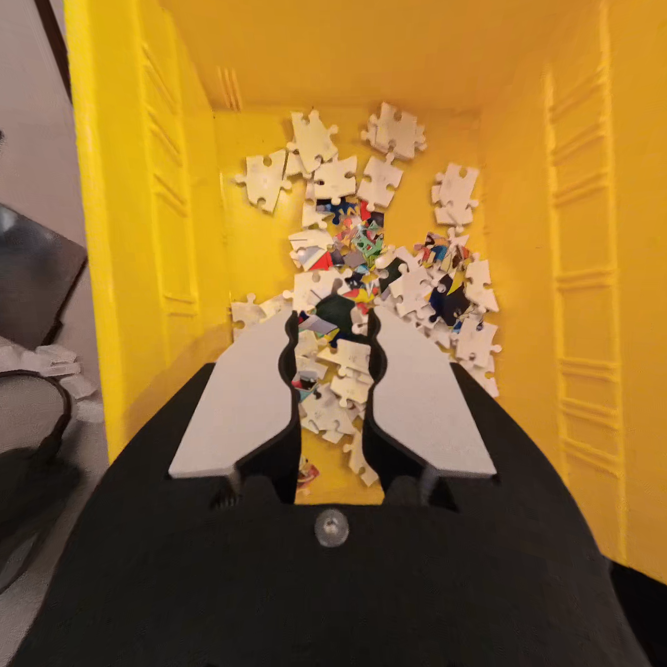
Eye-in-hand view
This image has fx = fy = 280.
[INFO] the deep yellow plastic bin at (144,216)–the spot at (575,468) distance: 24 cm
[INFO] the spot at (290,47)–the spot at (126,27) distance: 8 cm
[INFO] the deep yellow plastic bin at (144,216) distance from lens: 10 cm
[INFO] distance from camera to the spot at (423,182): 20 cm
